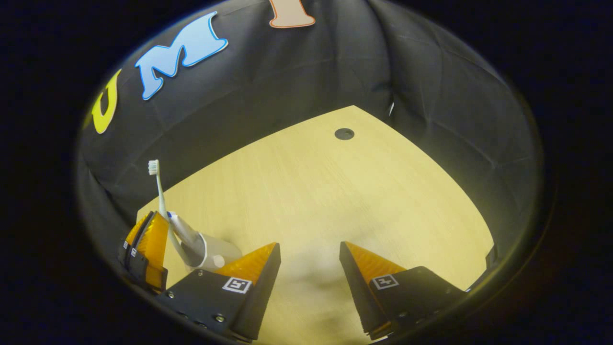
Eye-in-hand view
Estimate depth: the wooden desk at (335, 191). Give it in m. 0.317
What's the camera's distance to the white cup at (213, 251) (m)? 0.197
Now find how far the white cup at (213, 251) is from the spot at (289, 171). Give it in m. 0.260
